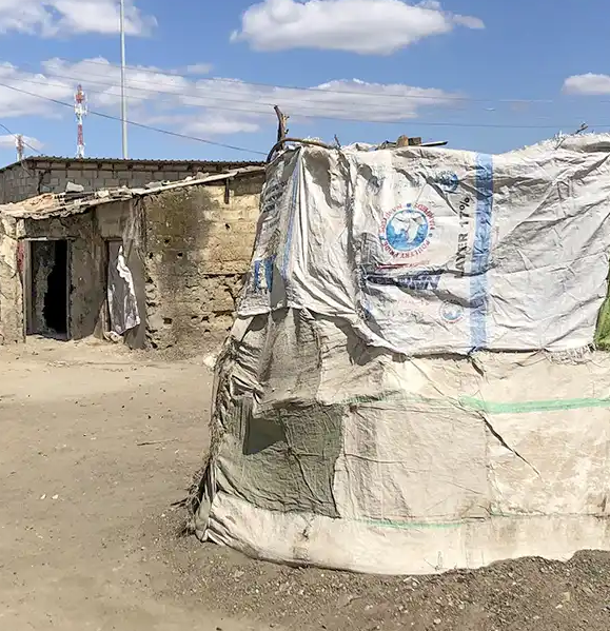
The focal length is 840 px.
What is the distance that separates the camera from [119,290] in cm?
1452

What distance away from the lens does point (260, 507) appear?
4508 millimetres

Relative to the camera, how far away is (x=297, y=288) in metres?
4.46

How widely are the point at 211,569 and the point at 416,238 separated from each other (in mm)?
2020

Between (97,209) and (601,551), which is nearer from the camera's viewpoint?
(601,551)

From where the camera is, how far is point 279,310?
15.0ft

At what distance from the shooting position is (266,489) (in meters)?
4.50

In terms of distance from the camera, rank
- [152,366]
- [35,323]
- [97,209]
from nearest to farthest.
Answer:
[152,366] → [97,209] → [35,323]

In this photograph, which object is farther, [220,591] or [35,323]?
[35,323]

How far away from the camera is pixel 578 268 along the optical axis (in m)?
4.34

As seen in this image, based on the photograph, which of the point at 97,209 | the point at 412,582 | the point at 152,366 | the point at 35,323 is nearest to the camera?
the point at 412,582

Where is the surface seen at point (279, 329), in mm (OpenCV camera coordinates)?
(-134, 74, 4558)

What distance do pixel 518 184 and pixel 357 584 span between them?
213cm

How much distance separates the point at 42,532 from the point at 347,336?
2.53 m

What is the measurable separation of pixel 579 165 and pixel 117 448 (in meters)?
4.98

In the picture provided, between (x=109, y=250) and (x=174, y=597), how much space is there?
11.5 meters

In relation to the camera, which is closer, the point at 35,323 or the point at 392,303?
the point at 392,303

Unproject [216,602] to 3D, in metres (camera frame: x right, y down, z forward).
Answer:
(-0.43, 1.40, 4.15)

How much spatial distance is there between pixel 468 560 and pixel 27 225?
14681 mm

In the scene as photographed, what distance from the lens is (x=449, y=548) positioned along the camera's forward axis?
407 centimetres

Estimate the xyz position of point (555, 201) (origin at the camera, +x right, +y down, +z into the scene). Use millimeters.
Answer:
(1284, -583, 4258)

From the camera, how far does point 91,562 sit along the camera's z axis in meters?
4.86

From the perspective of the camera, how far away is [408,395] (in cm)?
412
